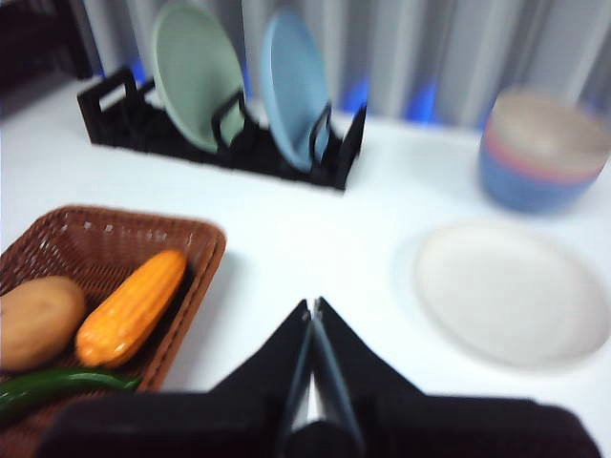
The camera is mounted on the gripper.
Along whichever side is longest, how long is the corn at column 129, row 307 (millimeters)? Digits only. 133
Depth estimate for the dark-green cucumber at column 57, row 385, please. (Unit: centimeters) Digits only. 33.1
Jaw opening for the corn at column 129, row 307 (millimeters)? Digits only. 46
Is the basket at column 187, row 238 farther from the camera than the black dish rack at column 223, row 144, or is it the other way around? black dish rack
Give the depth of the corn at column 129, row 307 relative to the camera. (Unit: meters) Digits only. 0.360
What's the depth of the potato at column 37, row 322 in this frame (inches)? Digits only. 13.3
